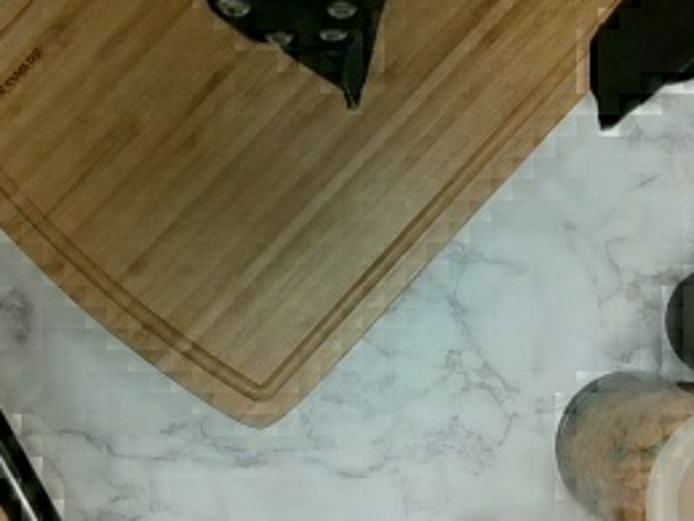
Depth estimate for point (172, 404), please. Measure in centimeters. Return JSON.
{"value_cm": 50.3}
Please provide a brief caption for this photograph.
Wooden cutting board on a marbled surface
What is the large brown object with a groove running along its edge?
A wooden cutting board
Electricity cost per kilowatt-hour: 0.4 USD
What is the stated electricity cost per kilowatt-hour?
The stated electricity cost is 0.4 USD per kilowatt-hour.
I'd like the distance from the camera to the cutting board near (238, 196). Measure in centimeters. Return JSON.
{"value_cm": 48.7}
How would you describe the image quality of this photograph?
The image is somewhat soft, with visible blocky compression artifacts.
